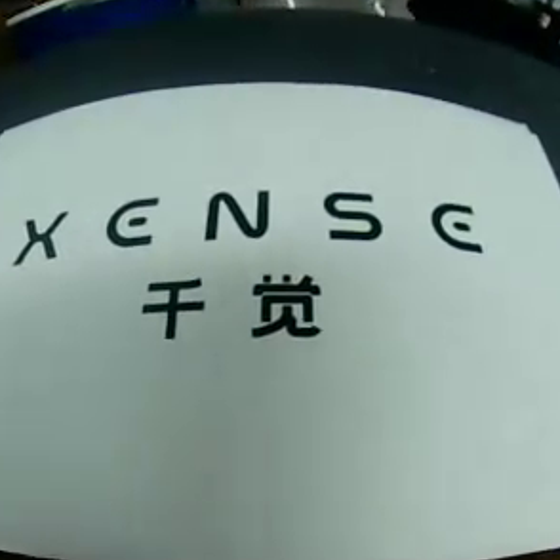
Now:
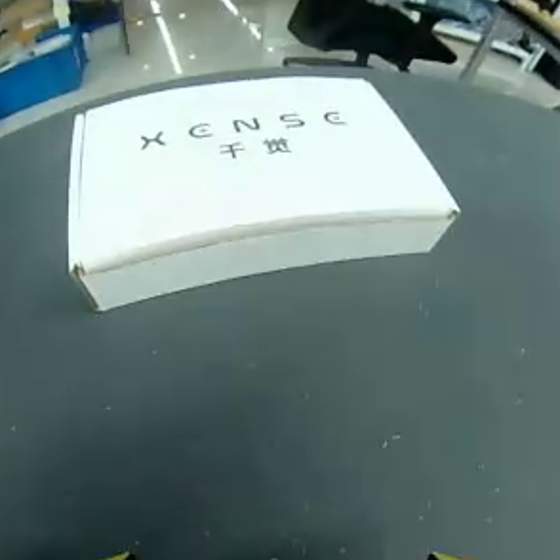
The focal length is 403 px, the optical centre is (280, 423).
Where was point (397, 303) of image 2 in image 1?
hidden
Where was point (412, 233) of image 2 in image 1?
hidden
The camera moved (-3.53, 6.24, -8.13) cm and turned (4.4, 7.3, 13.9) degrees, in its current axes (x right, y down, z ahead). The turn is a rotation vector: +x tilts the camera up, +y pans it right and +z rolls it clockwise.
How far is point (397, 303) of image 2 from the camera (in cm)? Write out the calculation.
Match in image 1: hidden, so can't triangulate
Depth by eye ≈ 21.6 cm
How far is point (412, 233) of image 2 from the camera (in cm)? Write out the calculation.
Match in image 1: hidden, so can't triangulate
Depth by eye ≈ 20.5 cm
